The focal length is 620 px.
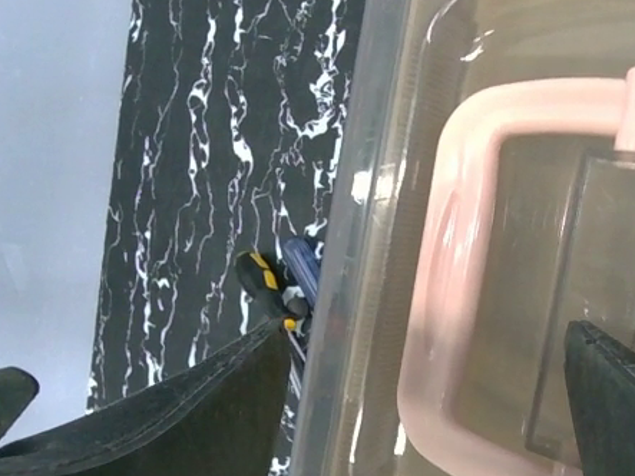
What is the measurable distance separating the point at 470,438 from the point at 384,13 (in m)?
0.13

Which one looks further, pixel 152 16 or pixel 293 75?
pixel 152 16

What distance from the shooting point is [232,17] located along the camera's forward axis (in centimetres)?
55.7

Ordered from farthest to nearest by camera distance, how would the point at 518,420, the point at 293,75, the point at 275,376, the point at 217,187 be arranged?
the point at 217,187 → the point at 293,75 → the point at 518,420 → the point at 275,376

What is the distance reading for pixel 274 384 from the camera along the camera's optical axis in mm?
137

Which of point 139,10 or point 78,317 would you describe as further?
point 78,317

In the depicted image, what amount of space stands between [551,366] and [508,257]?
32 mm

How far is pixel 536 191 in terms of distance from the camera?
6.31 inches

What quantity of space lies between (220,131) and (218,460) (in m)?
0.48

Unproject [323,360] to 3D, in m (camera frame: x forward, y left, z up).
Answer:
(0.212, -0.003, -0.041)

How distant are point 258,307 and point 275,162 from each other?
119mm

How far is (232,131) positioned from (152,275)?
16.2 centimetres

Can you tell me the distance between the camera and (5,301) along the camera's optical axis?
0.64 meters

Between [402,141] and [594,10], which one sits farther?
[402,141]

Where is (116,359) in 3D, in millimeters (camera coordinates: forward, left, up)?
(647, 191, -119)

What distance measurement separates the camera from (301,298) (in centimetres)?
48.5

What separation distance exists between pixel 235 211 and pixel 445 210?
1.261 feet

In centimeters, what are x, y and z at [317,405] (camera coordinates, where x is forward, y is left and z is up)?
(21.4, -0.1, -5.7)

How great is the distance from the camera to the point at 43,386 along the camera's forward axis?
0.68m

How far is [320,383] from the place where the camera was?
0.700 ft

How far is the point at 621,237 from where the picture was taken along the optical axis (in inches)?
5.72

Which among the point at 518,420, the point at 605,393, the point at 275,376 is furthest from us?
the point at 518,420

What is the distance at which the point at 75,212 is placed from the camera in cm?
66.9
